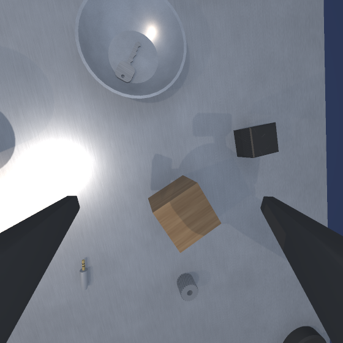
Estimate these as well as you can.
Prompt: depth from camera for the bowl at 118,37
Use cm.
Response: 21.1

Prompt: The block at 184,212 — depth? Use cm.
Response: 19.7

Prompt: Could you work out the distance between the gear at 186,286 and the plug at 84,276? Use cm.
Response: 13.8

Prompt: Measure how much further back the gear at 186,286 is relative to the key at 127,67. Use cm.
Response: 3.7

